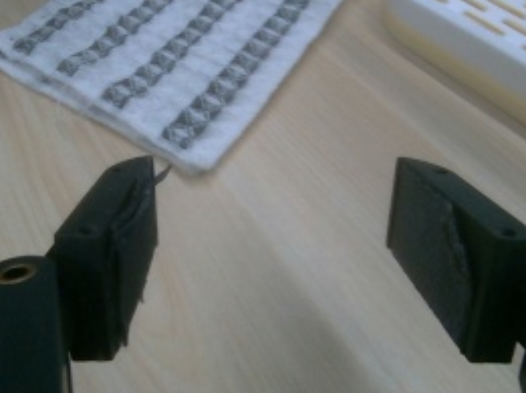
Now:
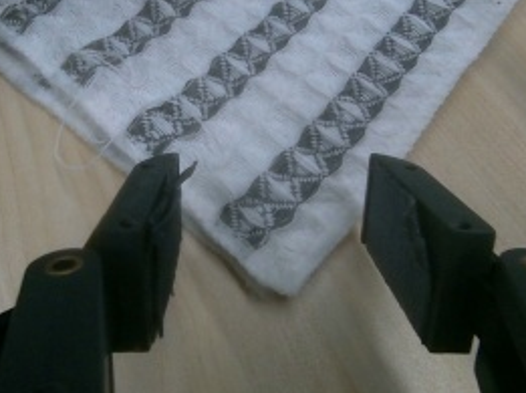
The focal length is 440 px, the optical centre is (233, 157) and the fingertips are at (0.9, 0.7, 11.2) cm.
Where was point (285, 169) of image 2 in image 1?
[200, 105]
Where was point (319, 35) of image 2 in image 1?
[218, 34]
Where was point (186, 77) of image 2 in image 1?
[136, 65]
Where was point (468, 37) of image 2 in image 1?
[311, 25]
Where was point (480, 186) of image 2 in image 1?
[326, 107]
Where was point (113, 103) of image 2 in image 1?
[91, 83]
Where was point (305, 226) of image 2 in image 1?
[213, 134]
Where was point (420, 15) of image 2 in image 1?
[281, 16]
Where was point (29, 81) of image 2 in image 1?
[35, 82]
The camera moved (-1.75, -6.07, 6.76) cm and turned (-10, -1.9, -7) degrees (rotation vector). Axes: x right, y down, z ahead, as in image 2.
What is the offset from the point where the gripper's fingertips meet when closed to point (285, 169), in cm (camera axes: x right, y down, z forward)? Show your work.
In image 1: (200, 105)
Lens distortion: small
Corrected for the turn = (200, 105) rotated by (10, 1.9, 7) degrees = (225, 22)
Disparity in y = 22 - 169 = -147 px
Pixels from centre = 22 - 157 = -135 px
Depth = (focal length * move down - pixels from centre * move ahead) / disparity = (440 * (-6.07) - (-135) * 6.76) / (-147) = (-2670.8 - (-912.6)) / (-147) = -1758.2 / (-147) = 12.0 cm
Right of the camera = (x - centre x) * depth / focal length = (285 - 233) * 12.0 / 440 = 1.4 cm
Down from the camera = (y - centre y) * depth / focal length = (169 - 157) * 12.0 / 440 = 0.3 cm
From the fingertips = (right, down, depth) - fingertips = (1.4, 0.3, 12.0) - (0.9, 0.7, 11.2) = (0.5, -0.4, 0.8) cm
Between the fingers? maybe
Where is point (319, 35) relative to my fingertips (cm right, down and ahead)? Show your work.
In image 1: (218, 34)
Lens distortion: small
Corrected for the turn = (218, 34) rotated by (10, 1.9, 7) degrees = (253, -54)
Disparity in y = -54 - 35 = -89 px
Pixels from centre = -54 - 157 = -211 px
Depth = (focal length * move down - pixels from centre * move ahead) / disparity = (440 * (-6.07) - (-211) * 6.76) / (-89) = (-2670.8 - (-1426.36)) / (-89) = -1244.44 / (-89) = 14.0 cm
Right of the camera = (x - centre x) * depth / focal length = (319 - 233) * 14.0 / 440 = 2.7 cm
Down from the camera = (y - centre y) * depth / focal length = (35 - 157) * 14.0 / 440 = -3.9 cm
From the fingertips = (right, down, depth) - fingertips = (2.7, -3.9, 14.0) - (0.9, 0.7, 11.2) = (1.8, -4.6, 2.8) cm
Between the fingers? no
